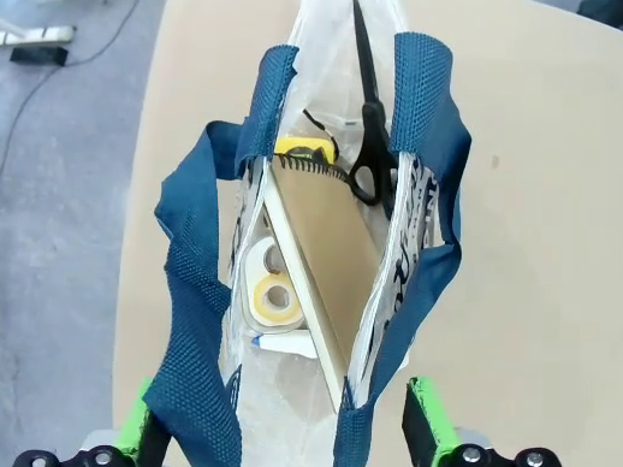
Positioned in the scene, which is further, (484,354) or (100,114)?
(100,114)

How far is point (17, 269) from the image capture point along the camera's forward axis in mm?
1457

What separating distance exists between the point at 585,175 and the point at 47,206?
164.0cm

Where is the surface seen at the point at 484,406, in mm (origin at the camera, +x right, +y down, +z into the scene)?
(185, 179, 409)

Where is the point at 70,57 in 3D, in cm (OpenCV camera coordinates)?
(-90.6, -68.9, 138.6)

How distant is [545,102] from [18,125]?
178.7 cm

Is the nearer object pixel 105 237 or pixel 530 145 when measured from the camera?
pixel 530 145

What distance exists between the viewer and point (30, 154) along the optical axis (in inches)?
56.37

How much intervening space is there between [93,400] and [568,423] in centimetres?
159.7

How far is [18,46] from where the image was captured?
56.01 inches

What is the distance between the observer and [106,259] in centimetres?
139.6

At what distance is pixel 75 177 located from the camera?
55.11 inches

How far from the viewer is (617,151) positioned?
1.253 ft

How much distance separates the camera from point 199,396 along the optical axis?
114mm

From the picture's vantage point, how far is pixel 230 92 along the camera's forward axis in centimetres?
42.3

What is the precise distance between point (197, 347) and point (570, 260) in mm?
410

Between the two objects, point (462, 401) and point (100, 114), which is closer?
point (462, 401)

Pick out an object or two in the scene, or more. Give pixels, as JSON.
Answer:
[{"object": "brown flat pack", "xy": [325, 259]}, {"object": "bag", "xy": [379, 28]}]
